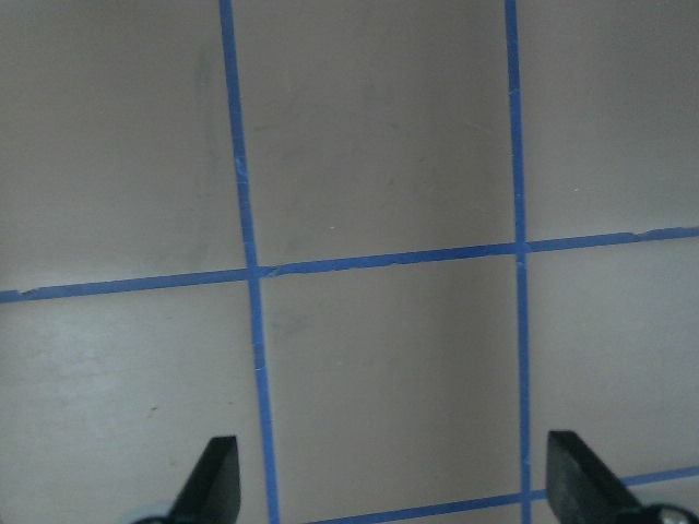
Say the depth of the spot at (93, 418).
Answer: 43.3 cm
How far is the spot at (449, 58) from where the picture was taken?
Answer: 42.9 cm
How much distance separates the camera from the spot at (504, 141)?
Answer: 44.2 cm
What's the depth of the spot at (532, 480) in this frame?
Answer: 48.3 cm
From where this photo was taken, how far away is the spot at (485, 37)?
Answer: 43.0 cm
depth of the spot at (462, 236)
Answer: 44.8 cm
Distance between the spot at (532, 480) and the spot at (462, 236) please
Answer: 24.6 cm
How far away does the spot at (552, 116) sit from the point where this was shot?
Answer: 44.3 cm
